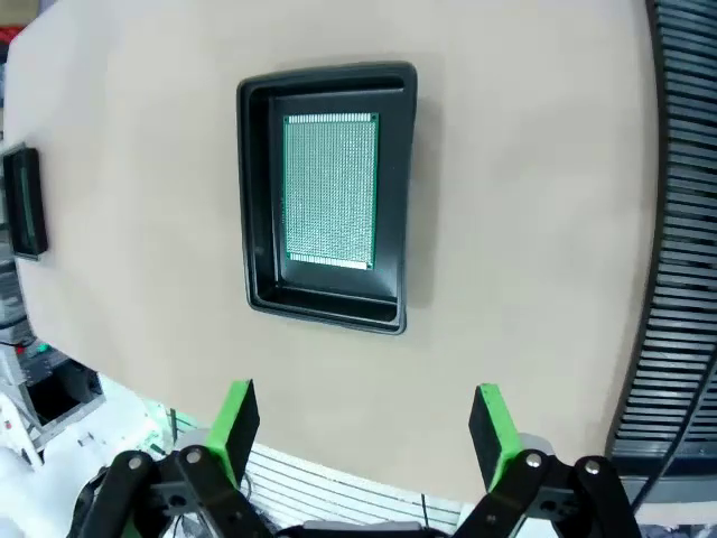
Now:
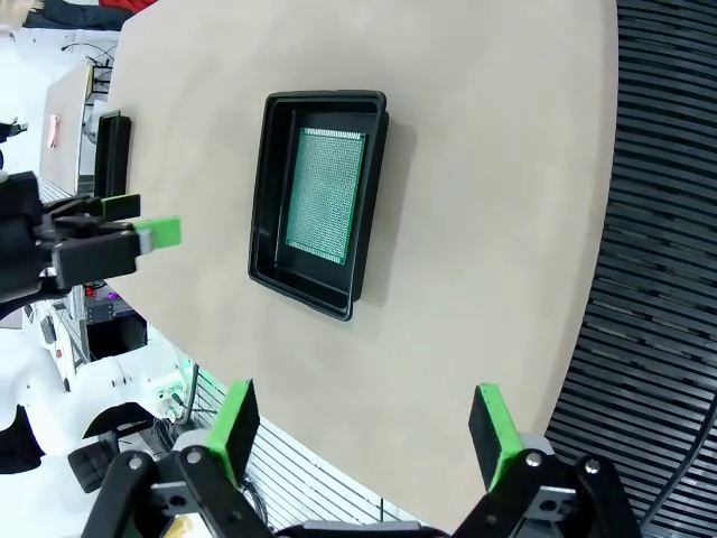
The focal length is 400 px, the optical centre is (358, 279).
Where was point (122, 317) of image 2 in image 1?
[60, 368]
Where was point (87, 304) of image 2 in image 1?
[23, 364]
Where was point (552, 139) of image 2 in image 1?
[599, 103]
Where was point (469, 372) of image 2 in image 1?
[542, 354]
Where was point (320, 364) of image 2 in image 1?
[359, 386]
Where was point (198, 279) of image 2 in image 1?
[168, 321]
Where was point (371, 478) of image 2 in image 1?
[440, 485]
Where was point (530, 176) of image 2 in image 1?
[582, 143]
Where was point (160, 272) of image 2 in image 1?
[114, 321]
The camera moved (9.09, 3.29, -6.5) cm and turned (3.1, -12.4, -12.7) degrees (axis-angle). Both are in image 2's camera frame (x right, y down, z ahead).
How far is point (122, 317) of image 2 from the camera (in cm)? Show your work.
Same point in image 1: (60, 368)
Lens distortion: too large to triangulate
Estimated depth ≈ 242.7 cm
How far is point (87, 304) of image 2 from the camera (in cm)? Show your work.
Same point in image 1: (23, 364)
Lens distortion: too large to triangulate
Estimated depth ≈ 168.3 cm
